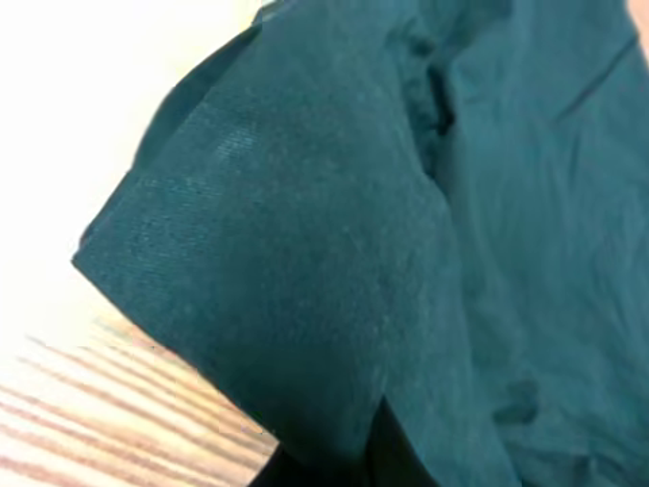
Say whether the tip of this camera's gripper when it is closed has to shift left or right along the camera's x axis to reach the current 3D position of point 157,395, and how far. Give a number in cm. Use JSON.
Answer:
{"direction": "left", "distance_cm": 7.1}

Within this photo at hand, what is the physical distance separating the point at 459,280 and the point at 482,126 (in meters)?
0.092

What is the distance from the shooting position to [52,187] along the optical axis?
16.8 centimetres

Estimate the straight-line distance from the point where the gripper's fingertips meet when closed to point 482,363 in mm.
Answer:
167

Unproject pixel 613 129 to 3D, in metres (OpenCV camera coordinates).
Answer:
(0.211, -0.084, 0.307)

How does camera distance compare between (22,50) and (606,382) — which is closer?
(22,50)

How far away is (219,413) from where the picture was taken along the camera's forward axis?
0.620 feet

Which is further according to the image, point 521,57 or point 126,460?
point 521,57

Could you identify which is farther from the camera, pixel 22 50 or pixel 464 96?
pixel 464 96

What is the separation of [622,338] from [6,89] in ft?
1.211

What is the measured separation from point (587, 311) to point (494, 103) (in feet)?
0.497

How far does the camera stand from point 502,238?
250 mm

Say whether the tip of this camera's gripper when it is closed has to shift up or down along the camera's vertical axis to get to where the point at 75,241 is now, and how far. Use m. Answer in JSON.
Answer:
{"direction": "up", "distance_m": 0.035}

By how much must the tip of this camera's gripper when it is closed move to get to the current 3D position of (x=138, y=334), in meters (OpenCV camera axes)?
(-0.078, 0.002, 0.083)

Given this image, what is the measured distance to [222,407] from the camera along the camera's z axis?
0.190 m

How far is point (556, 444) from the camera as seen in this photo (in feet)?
0.846

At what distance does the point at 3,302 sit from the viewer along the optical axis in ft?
0.522

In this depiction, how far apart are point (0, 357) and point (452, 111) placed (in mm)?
228

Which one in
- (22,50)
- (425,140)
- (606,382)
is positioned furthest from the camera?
(606,382)

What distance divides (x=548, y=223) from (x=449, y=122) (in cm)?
9.7

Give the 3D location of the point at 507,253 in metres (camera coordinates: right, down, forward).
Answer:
(0.107, 0.006, 0.251)

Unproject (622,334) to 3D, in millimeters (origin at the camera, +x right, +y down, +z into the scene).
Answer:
(209, 64, 294)

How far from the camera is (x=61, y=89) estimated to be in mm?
171

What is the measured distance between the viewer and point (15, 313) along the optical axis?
0.160m

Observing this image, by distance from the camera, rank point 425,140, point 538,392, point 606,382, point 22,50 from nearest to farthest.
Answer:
point 22,50
point 425,140
point 538,392
point 606,382

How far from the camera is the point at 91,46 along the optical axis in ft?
0.578

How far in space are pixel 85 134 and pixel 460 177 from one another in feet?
0.579
